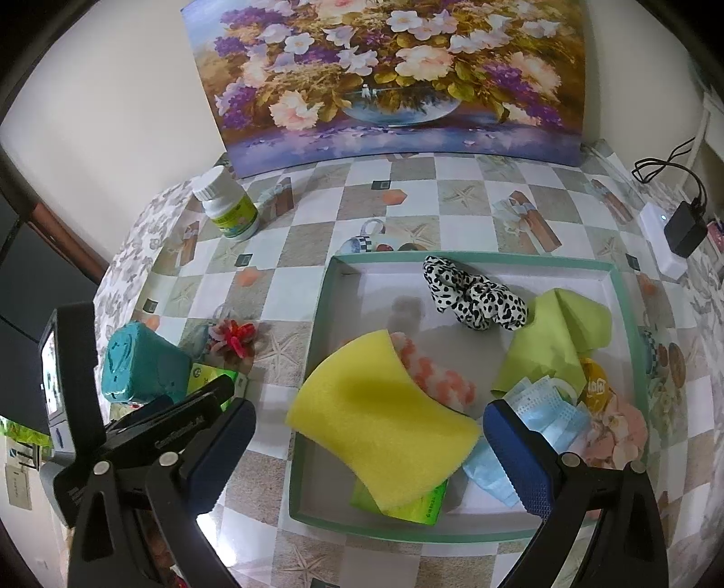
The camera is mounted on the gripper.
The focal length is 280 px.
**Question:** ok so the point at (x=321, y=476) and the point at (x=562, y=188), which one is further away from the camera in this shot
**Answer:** The point at (x=562, y=188)

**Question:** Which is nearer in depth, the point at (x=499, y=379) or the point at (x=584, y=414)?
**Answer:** The point at (x=584, y=414)

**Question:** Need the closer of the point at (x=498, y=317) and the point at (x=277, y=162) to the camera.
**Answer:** The point at (x=498, y=317)

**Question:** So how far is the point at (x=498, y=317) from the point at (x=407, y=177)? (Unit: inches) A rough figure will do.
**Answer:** About 10 inches

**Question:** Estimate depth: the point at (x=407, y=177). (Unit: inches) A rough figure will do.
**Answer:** About 13 inches

